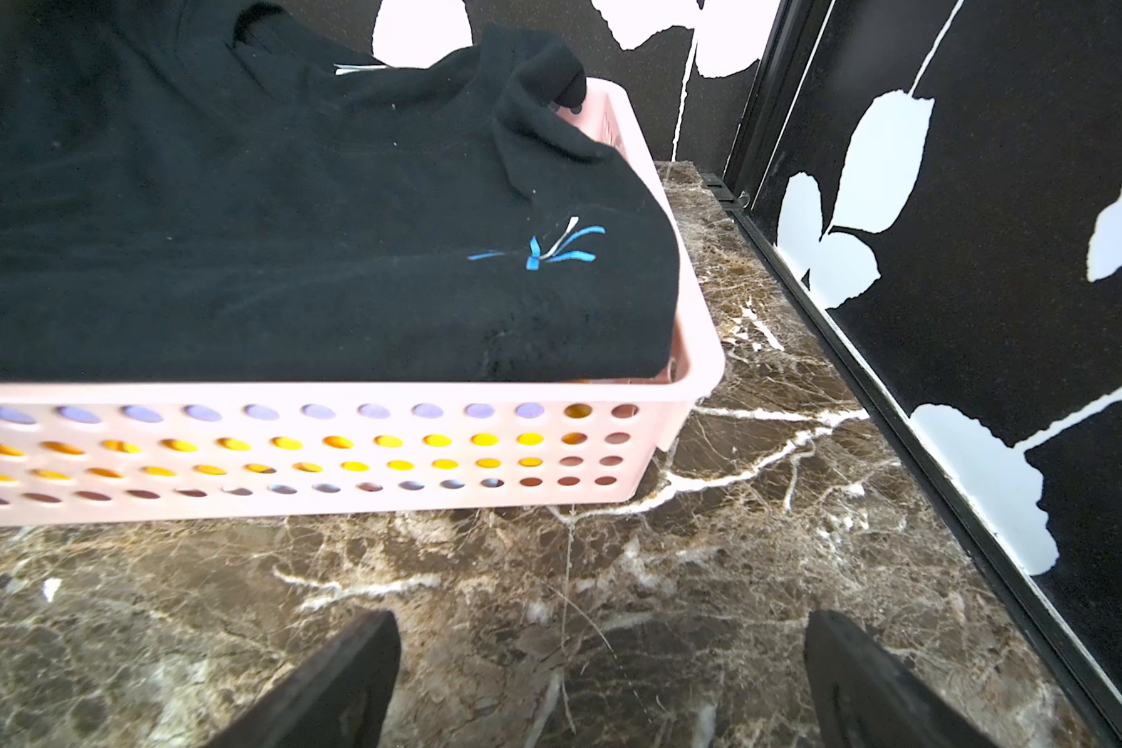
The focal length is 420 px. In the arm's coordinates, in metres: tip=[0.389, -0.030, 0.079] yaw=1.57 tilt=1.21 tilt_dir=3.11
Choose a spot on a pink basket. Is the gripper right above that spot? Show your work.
Pink basket: at (110, 452)
Going straight down, the gripper lands at: (579, 685)
Gap right in the image ~ -0.142 m
Gap up in the image ~ 0.041 m
Image right, in the arm's axes = (cos(yaw), sin(yaw)) = (cos(1.57), sin(1.57)) = (0.001, 1.000)
Image up, in the arm's axes = (-sin(yaw), cos(yaw)) = (-1.000, 0.001)
Move = gap right * image right + gap up * image up = -0.142 * (0.001, 1.000) + 0.041 * (-1.000, 0.001) = (-0.041, -0.142) m
Target = tip + move = (0.389, -0.030) + (-0.041, -0.142) = (0.348, -0.172) m
Distance to move = sqrt((-0.041)**2 + (-0.142)**2) = 0.148 m
Lined up (within 0.02 m)? 0.148 >= 0.02, so no
